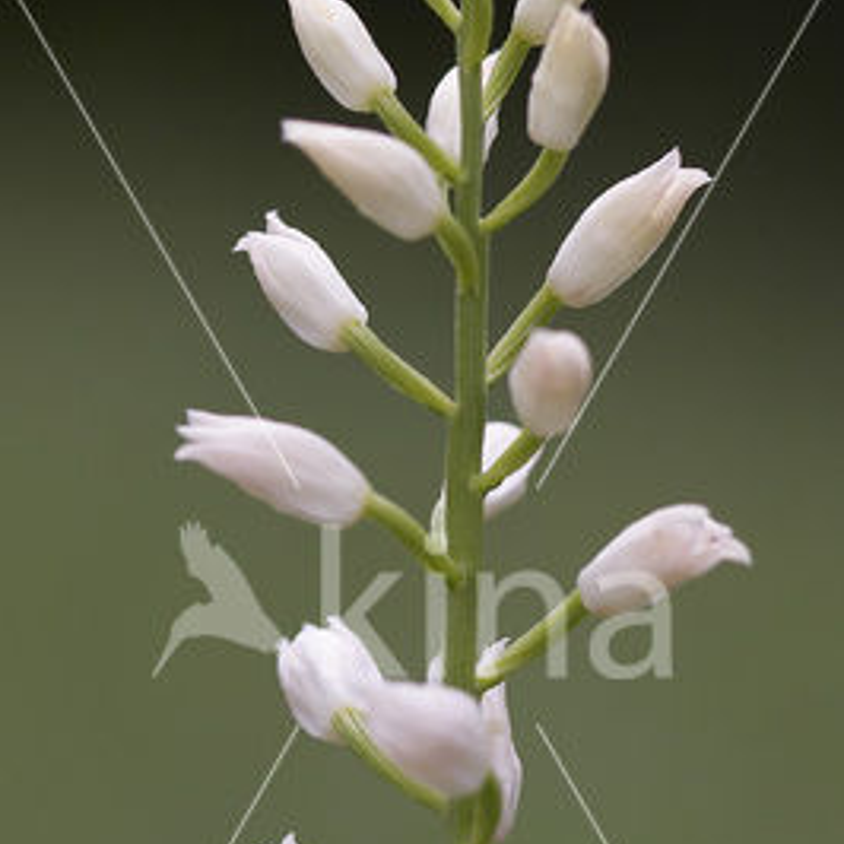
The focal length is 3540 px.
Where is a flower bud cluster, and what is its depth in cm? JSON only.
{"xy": [480, 474], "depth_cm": 24.7}
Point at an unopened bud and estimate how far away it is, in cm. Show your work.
Location: (658, 560)
Endpoints: (579, 591), (728, 528)
Apparent size = sqrt((728 - 579)**2 + (591 - 528)**2) = 162 px
Actual size ~ 1.1 cm
Distance = focal length * actual size / apparent size = 3540 * 1.1 / 162 = 24.0 cm
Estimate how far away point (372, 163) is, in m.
0.240
